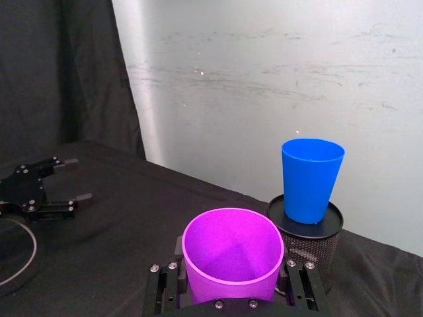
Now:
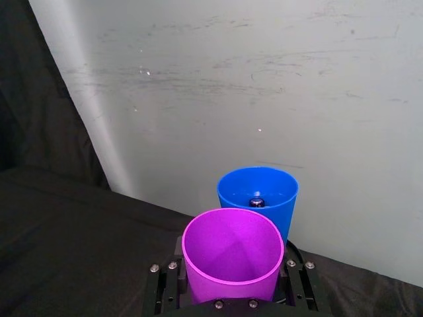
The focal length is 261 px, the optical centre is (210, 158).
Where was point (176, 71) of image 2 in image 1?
[228, 73]
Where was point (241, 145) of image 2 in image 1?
[278, 144]
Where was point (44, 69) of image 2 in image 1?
[113, 61]
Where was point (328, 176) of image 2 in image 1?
[357, 179]
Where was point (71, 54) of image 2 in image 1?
[134, 51]
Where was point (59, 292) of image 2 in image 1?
[130, 231]
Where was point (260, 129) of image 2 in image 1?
[297, 131]
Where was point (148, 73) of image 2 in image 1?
[202, 73]
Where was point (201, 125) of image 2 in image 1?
[243, 123]
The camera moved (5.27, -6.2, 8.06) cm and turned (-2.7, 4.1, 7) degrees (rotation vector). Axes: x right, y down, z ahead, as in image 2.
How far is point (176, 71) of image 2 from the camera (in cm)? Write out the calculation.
Match in image 1: (228, 73)
Lens distortion: small
Without the rotation = (228, 73) rotated by (2.7, -4.1, -7) degrees = (198, 59)
Parallax in x = 198 − 176 = 22 px
Pixels from centre = 198 − 210 = -12 px
Depth = (focal length × move right − pixels from centre × move ahead) / parallax = (261 × 5.27 − (-12) × 8.06) / 22 = (1375.47 − (-96.72)) / 22 = 1472.19 / 22 = 66.9 cm
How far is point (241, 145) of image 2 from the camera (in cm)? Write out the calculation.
Match in image 1: (278, 144)
Lens distortion: small
Without the rotation = (278, 144) rotated by (2.7, -4.1, -7) degrees = (256, 125)
Parallax in y = 125 − 145 = -20 px
Pixels from centre = 125 − 158 = -33 px
Depth = (focal length × move down − pixels from centre × move ahead) / parallax = (261 × (-6.2) − (-33) × 8.06) / (-20) = (-1618.2 − (-265.98)) / (-20) = -1352.22 / (-20) = 67.6 cm
